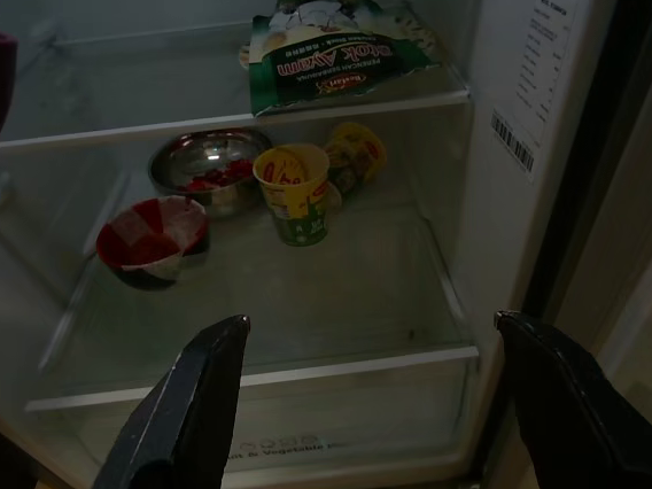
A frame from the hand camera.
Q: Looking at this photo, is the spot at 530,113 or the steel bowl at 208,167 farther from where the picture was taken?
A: steel bowl at 208,167
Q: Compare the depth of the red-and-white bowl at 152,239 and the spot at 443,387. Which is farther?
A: red-and-white bowl at 152,239
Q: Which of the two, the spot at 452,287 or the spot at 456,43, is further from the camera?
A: spot at 452,287
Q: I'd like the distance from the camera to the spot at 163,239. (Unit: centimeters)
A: 56.2
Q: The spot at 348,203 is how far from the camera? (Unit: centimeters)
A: 60.6
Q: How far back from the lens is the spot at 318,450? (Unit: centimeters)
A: 55.0
